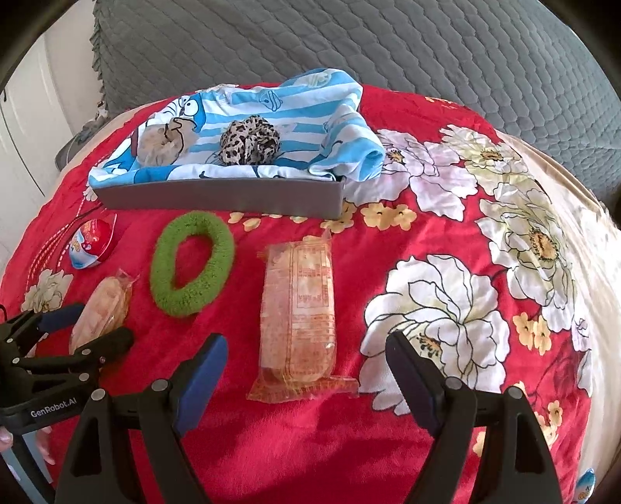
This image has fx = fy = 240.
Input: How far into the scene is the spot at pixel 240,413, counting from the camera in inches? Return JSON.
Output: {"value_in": 4.2}
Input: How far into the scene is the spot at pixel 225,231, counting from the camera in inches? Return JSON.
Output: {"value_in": 6.3}
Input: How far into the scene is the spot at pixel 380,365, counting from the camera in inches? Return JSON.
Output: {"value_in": 4.7}
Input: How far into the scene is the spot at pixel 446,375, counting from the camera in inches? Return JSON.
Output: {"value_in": 4.3}
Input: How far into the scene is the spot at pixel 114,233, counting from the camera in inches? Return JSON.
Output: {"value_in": 7.4}
